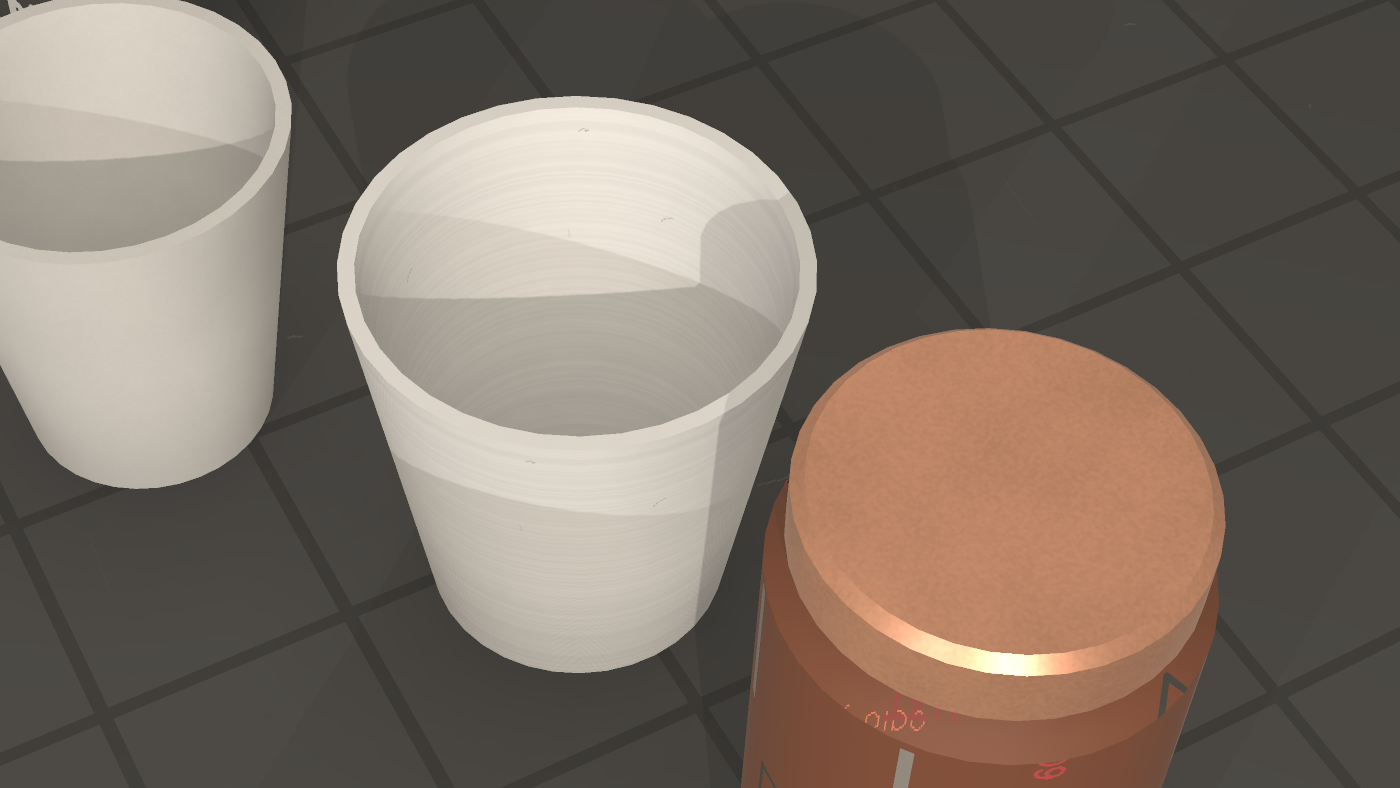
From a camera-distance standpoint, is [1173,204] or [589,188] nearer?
[589,188]

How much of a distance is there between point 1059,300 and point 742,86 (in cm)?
9.6

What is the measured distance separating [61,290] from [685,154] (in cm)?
11.6

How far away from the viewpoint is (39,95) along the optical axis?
19.48 inches

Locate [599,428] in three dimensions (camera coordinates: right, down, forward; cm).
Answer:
(-2.1, 0.7, 51.7)

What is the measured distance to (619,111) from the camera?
0.464m

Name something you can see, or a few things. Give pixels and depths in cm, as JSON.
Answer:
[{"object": "cup", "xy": [577, 333], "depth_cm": 50.1}]

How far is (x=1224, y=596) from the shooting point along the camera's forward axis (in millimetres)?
504

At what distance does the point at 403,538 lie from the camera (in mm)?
506

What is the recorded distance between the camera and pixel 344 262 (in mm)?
437

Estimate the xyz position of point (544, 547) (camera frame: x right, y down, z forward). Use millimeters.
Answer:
(-27, 27, 442)

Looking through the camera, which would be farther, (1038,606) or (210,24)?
(210,24)

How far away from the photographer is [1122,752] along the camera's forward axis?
347 mm

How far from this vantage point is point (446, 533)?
0.456m

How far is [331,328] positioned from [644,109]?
0.361ft

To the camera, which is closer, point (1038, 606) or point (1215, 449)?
point (1038, 606)

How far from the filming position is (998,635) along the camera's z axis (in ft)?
1.085

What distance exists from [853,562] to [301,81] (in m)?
0.293
